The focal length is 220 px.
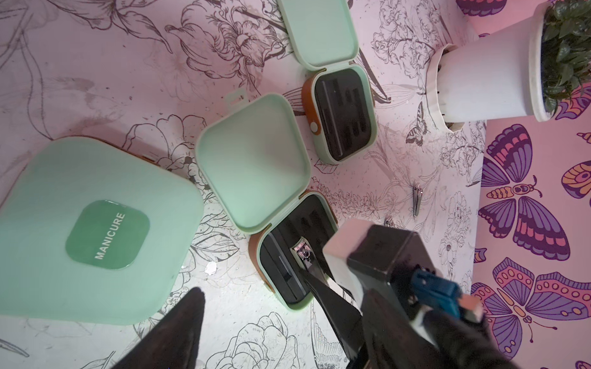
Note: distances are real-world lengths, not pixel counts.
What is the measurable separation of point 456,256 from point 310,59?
55.3 cm

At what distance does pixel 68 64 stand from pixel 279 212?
0.644 ft

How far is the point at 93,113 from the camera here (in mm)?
149

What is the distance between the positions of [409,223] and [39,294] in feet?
1.516

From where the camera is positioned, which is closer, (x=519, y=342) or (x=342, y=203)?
(x=342, y=203)

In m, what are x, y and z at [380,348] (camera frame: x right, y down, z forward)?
(0.032, 0.058, 0.085)

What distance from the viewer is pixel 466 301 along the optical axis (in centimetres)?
9.4

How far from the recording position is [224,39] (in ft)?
0.658

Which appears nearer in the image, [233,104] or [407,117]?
[233,104]

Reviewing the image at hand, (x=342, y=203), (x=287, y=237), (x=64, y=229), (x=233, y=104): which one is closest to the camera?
(x=64, y=229)

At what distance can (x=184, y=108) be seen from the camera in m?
0.184

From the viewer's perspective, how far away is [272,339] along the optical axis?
0.250 metres

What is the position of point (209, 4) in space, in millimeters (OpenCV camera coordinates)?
(-80, -156, 191)

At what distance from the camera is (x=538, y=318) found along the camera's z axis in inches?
21.04

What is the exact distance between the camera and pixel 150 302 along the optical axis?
0.155 m

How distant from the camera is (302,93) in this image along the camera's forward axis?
0.823 ft

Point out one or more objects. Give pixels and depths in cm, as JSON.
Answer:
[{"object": "closed case", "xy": [87, 230], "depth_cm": 13.2}]

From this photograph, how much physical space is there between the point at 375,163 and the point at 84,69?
341mm
